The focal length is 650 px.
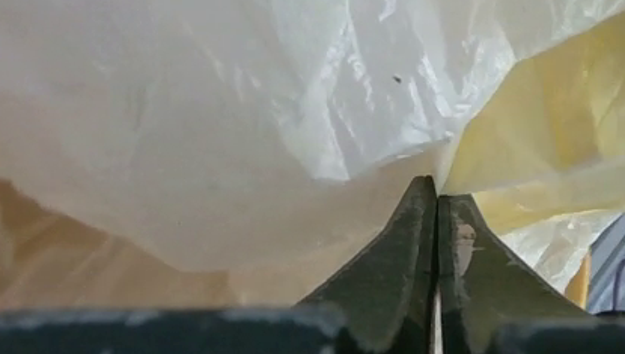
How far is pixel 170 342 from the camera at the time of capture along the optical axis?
36 mm

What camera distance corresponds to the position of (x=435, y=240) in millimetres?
110

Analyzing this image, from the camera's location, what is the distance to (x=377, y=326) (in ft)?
0.24

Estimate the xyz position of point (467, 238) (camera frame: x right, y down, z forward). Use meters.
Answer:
(0.025, 0.010, 0.103)

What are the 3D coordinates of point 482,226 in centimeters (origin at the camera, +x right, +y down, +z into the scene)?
(2.9, 0.9, 10.8)

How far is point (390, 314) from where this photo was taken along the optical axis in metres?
0.08

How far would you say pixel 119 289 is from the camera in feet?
0.95

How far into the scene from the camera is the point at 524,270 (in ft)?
0.30

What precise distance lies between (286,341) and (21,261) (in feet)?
0.93

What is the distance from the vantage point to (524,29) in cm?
13.8

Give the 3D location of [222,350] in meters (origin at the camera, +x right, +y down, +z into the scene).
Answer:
(-0.004, 0.009, 0.035)

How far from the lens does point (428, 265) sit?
0.10 metres

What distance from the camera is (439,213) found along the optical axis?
0.392 feet
